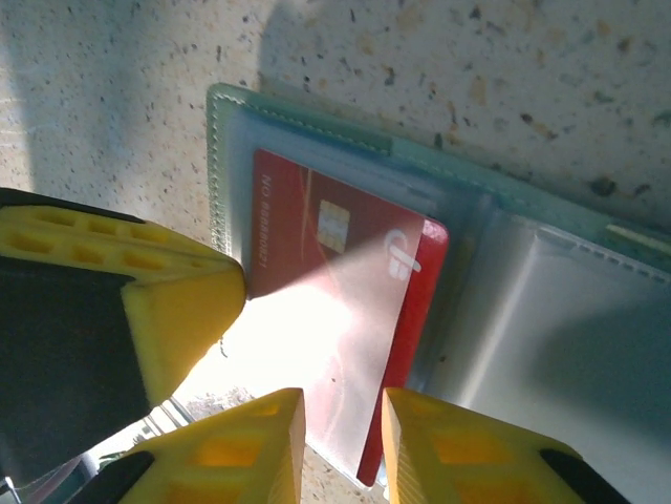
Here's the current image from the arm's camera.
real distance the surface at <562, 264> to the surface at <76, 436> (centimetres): 11
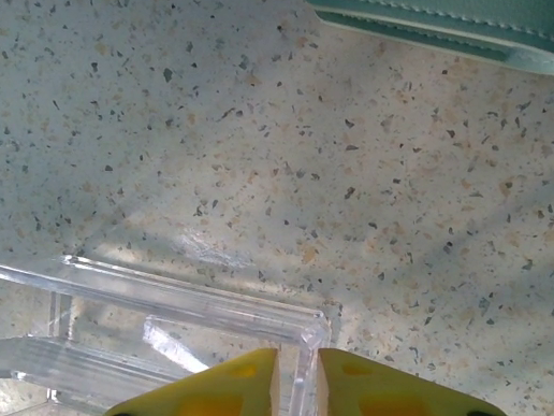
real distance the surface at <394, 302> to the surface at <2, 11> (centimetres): 17
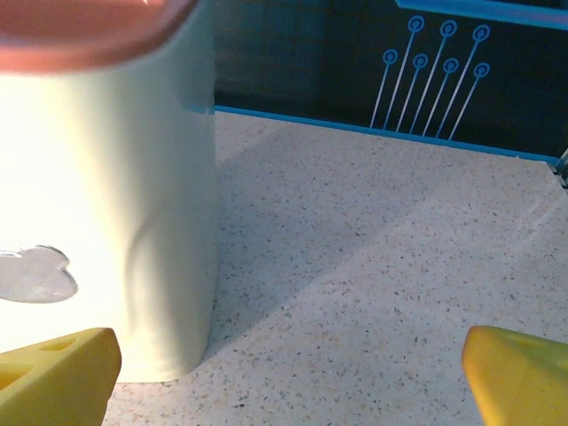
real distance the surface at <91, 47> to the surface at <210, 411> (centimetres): 20
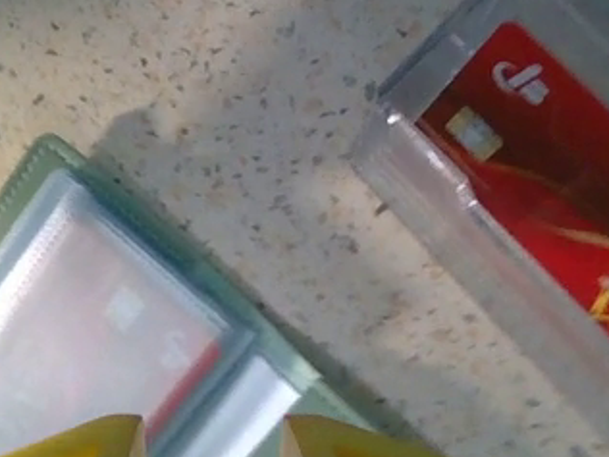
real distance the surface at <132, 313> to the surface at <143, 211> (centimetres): 3
